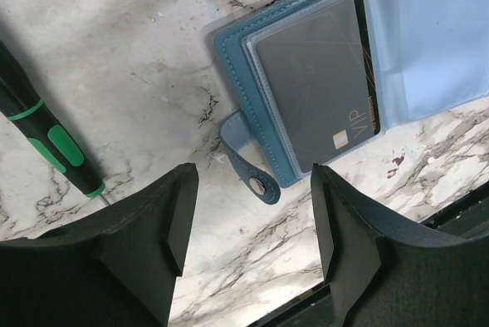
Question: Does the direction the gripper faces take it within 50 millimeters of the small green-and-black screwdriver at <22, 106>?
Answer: No

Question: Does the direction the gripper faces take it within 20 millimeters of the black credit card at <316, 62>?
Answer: No

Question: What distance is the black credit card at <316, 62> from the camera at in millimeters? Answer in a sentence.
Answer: The distance from the camera to the black credit card at <316, 62> comes out to 151 millimeters.

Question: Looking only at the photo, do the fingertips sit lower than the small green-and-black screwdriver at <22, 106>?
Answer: Yes.

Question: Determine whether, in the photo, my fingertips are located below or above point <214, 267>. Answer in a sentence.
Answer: In the photo, the fingertips are above point <214, 267>.

